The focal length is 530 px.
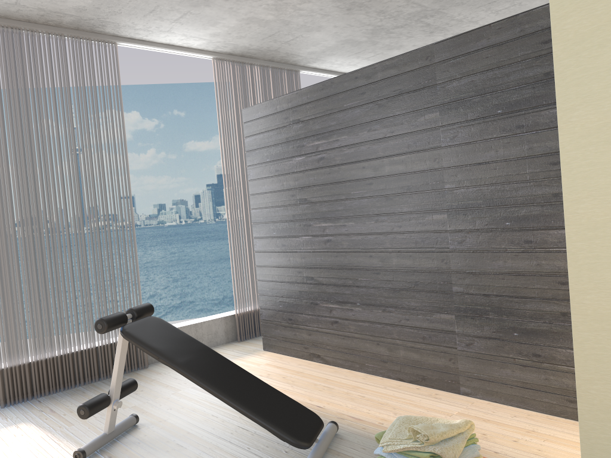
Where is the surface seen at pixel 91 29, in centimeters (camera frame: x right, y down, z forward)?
(-167, -156, 414)

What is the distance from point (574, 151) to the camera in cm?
180

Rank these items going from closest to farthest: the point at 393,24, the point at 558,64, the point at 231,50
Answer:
the point at 558,64 → the point at 393,24 → the point at 231,50

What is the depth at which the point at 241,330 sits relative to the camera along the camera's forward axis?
16.8 feet

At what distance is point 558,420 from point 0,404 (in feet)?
12.0

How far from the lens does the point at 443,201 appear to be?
3217 mm

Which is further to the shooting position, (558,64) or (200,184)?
(200,184)

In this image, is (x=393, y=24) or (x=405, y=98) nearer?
(x=405, y=98)

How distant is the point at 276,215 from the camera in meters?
4.41

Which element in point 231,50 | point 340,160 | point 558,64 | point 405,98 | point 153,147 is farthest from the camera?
point 153,147

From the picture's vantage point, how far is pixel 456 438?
7.67 feet

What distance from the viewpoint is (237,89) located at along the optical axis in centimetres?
524

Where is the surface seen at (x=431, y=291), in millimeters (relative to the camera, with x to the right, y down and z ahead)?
(794, 398, 3345)

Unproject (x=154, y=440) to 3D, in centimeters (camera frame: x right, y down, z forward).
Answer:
(-84, 118, 296)

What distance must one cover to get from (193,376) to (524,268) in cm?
184

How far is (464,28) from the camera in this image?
4.92 metres

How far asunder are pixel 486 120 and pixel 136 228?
3158 centimetres

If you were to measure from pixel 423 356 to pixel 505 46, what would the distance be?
6.33ft

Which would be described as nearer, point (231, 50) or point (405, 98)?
point (405, 98)

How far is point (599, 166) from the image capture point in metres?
1.75

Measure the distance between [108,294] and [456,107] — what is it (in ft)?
9.85

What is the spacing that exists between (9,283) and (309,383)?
2262 mm

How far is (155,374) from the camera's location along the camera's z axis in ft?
14.0
